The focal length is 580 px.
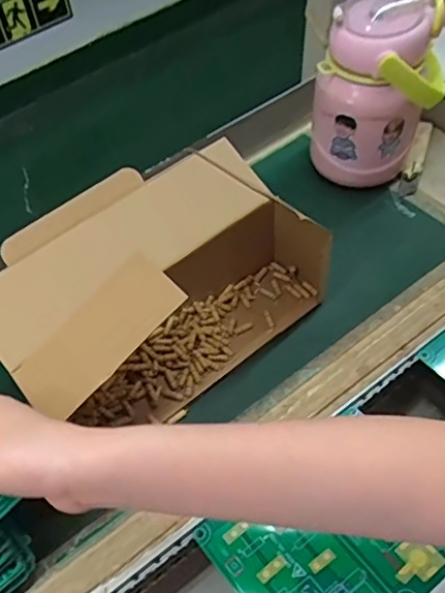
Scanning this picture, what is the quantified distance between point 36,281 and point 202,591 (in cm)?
29.3

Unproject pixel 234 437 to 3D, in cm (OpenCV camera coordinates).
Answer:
(0.7, 7.6, 30.5)

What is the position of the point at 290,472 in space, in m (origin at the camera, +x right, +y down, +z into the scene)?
(0.036, 0.093, 0.297)

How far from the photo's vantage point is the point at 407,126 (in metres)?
0.56

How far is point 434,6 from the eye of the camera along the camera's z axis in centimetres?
50.6

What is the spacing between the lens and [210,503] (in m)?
0.31

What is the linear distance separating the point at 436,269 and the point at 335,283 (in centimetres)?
9.2

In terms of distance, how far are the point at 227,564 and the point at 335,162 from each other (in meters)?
0.39

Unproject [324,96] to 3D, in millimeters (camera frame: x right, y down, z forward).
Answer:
(93, -181, 556)

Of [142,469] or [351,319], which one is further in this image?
[351,319]

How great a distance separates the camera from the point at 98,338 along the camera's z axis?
0.40m

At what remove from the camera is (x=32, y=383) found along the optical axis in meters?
0.40

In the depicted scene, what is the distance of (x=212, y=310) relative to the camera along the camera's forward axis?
0.51m

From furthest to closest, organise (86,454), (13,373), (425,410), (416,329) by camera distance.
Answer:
(425,410) > (416,329) > (13,373) > (86,454)

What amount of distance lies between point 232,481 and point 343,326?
0.25 meters

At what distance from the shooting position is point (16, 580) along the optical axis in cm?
36.8

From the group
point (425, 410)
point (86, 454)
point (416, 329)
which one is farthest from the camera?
point (425, 410)

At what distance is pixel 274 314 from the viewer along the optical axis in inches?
20.10

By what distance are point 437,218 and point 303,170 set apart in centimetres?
14.3

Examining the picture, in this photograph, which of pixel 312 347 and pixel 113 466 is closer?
pixel 113 466

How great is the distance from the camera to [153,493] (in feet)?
1.00

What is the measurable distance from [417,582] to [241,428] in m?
0.19
